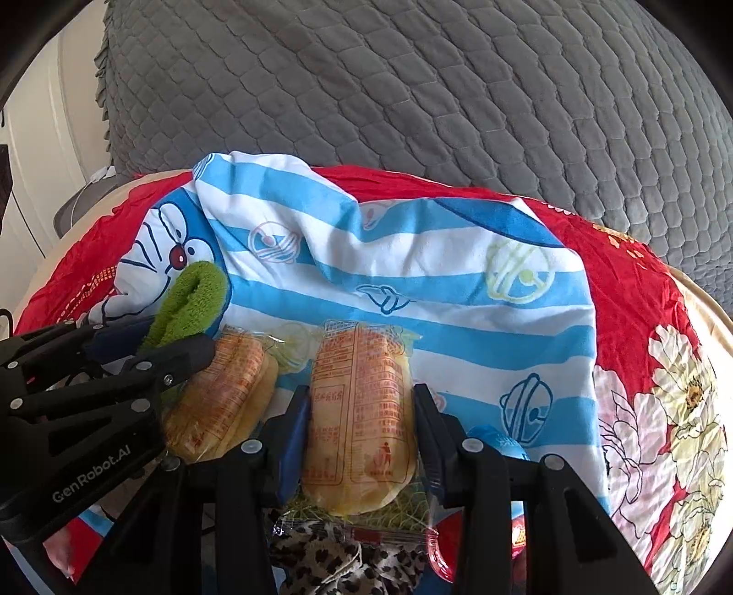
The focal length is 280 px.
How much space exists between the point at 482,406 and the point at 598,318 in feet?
0.428

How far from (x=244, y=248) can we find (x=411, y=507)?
15.3 centimetres

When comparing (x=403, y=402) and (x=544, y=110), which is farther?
(x=544, y=110)

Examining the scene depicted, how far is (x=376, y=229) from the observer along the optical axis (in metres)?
0.142

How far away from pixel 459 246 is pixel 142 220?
33.9 cm

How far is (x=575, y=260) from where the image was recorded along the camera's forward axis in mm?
104

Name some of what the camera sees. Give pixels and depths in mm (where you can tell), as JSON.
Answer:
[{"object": "red-trimmed plastic packet", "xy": [440, 549]}, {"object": "wrapped bread packet", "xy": [362, 412], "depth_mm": 92}]

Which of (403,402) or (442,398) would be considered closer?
(403,402)

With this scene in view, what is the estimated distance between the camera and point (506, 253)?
0.116 m

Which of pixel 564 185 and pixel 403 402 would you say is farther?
pixel 564 185

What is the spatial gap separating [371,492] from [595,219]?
44.4 cm

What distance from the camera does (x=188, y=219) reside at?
14.1cm

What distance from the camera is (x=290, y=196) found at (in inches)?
5.41

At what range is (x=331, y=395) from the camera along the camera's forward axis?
0.101 meters

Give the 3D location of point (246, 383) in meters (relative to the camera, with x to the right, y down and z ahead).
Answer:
(-0.051, 0.028, 0.113)

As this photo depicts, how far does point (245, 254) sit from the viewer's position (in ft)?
0.496

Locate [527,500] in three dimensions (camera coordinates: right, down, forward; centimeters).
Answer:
(4.8, 5.3, 5.9)

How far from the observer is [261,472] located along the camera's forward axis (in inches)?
2.56
